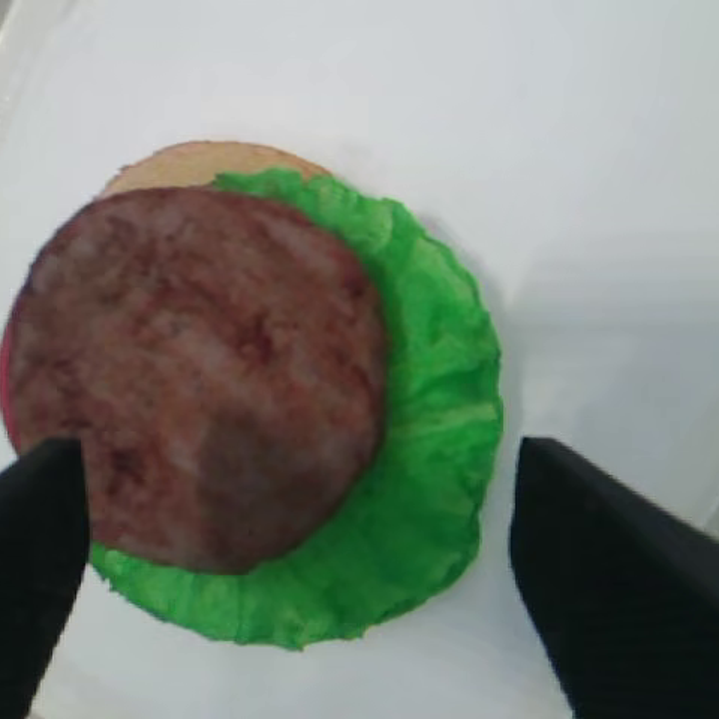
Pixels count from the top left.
Input: How far laterally do the gripper fingers have to travel to be aligned with the dark brown meat patty?
Output: Roughly 2.2 cm left for the dark brown meat patty.
Input: For the dark brown meat patty, give the up-or-down offset from the gripper's boresight in the wrist image.
Output: Just 1.2 cm up.
Input: Forward distance along the gripper's pointing direction, fingertips to the dark brown meat patty?
Output: Close to 3.9 cm.
